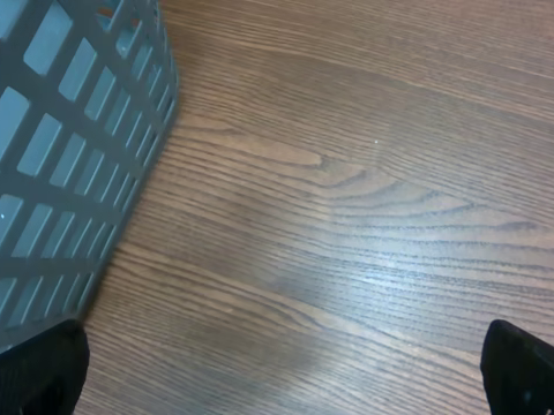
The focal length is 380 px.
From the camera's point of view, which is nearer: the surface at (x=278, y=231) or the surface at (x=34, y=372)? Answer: the surface at (x=34, y=372)
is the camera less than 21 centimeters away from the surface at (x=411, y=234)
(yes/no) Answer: no
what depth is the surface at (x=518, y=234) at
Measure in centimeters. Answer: about 30.6 centimeters
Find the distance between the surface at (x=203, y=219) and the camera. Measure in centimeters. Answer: about 31.5 centimeters
